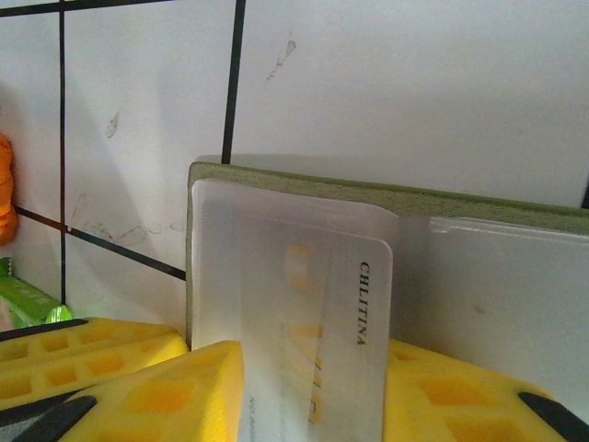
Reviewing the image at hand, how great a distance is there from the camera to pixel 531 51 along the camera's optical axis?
0.256 feet

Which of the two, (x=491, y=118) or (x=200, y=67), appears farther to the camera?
(x=200, y=67)

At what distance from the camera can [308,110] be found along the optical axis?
0.347ft

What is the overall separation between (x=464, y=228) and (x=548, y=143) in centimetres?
2.7

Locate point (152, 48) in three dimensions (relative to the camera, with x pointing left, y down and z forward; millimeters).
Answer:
(53, -65, 134)

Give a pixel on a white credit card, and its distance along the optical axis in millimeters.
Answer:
[359,332], 86 millimeters

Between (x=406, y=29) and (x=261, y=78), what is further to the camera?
(x=261, y=78)

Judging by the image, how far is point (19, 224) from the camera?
0.656 feet

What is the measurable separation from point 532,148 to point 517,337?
41 mm

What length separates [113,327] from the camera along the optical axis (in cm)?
13.4

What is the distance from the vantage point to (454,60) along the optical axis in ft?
0.281

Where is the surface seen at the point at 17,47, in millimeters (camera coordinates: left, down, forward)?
(137, -88, 179)

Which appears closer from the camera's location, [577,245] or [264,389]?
[577,245]

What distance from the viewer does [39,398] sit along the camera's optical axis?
0.099 m

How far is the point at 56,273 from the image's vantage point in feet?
0.614

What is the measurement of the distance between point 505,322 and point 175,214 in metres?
0.112

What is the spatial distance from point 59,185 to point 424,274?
17.4 centimetres

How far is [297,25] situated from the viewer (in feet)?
0.342
